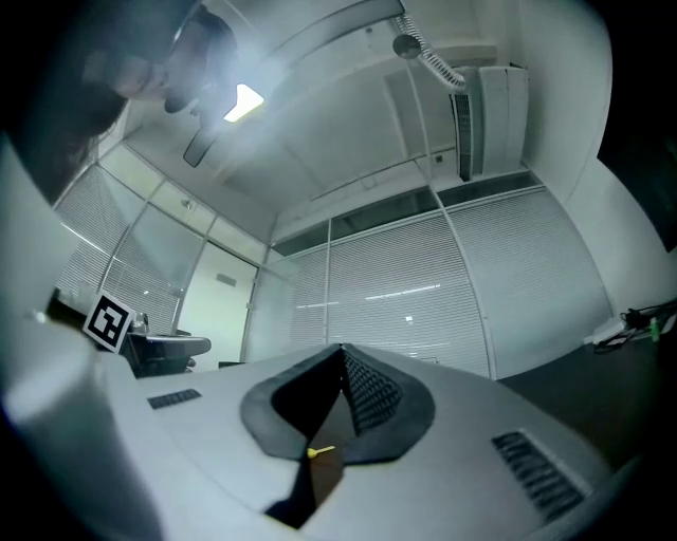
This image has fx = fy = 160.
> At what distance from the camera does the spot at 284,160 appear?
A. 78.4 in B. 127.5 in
A
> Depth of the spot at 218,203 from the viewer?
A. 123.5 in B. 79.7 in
B
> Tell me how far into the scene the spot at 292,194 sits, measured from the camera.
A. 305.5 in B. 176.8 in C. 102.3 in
C
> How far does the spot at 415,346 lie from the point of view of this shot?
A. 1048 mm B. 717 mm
A
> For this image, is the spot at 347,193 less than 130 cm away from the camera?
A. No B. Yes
A
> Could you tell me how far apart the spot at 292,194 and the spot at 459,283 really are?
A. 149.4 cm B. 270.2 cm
B
